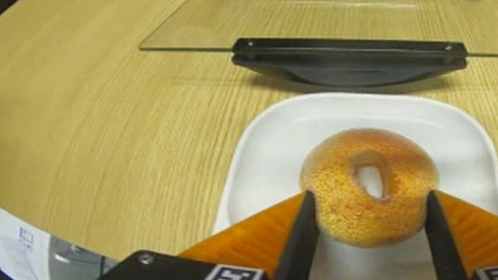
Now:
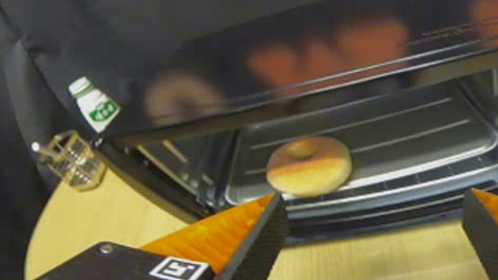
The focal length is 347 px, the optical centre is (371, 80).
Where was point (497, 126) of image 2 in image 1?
out of view
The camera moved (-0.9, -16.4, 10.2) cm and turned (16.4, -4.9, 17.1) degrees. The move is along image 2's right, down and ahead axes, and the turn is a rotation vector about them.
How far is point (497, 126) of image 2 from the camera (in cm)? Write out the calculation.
In image 1: out of view, so can't triangulate
Depth: about 26.0 cm
